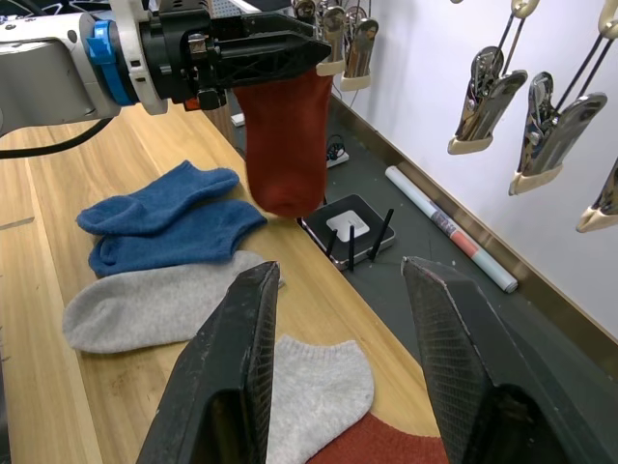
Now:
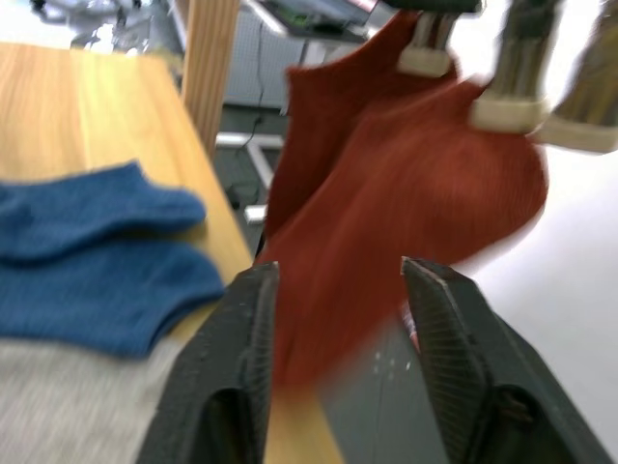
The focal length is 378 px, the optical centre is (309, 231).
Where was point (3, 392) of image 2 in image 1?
[171, 289]
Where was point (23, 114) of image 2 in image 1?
[109, 154]
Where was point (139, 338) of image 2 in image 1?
[224, 251]
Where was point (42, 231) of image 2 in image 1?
[153, 215]
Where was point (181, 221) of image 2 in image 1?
[225, 187]
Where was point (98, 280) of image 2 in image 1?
[192, 231]
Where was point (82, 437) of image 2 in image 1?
[213, 299]
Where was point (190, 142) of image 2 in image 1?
[215, 136]
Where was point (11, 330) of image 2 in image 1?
[162, 262]
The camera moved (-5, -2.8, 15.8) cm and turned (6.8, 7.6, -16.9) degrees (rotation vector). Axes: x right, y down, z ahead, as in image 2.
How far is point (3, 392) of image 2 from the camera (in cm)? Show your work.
Match in image 1: (171, 289)
Lens distortion: small
With the camera's turn undone = (171, 289) rotated by (-6.8, -7.6, 16.9) degrees = (89, 286)
Disparity in y = 286 - 392 = -106 px
Pixels from centre = 286 - 231 = 55 px
Depth = (focal length · move down - pixels from centre · move ahead) / disparity = (378 · (-2.8) - 55 · 15.8) / (-106) = (-1058.4 - 869) / (-106) = -1927.4 / (-106) = 18.2 cm
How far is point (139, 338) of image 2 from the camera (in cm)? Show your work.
Match in image 1: (224, 251)
Lens distortion: small
With the camera's turn undone = (224, 251) rotated by (-6.8, -7.6, 16.9) degrees = (160, 263)
Disparity in y = 263 - 338 = -75 px
Pixels from centre = 263 - 231 = 32 px
Depth = (focal length · move down - pixels from centre · move ahead) / disparity = (378 · (-2.8) - 32 · 15.8) / (-75) = (-1058.4 - 505.6) / (-75) = -1564 / (-75) = 20.9 cm
